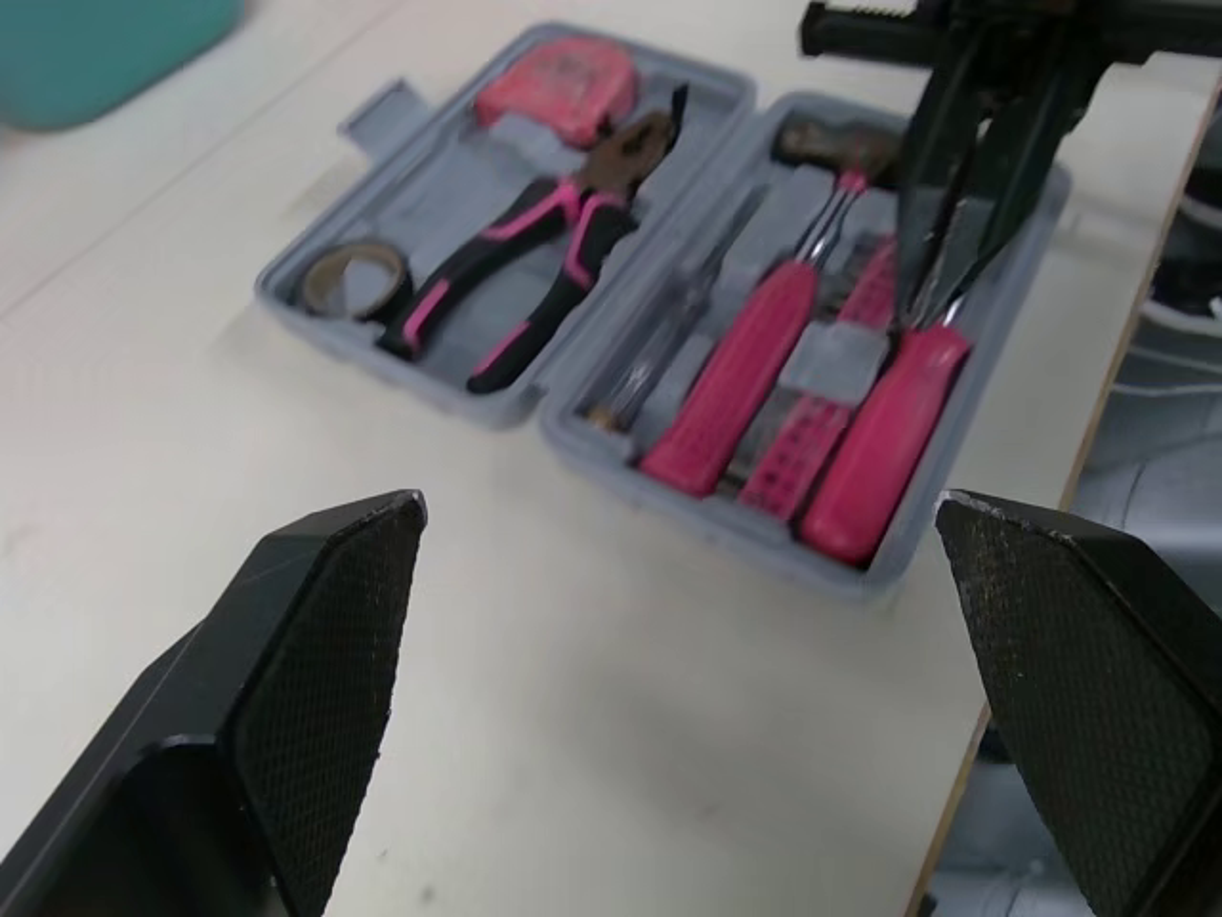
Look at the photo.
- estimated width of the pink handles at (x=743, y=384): 21 mm
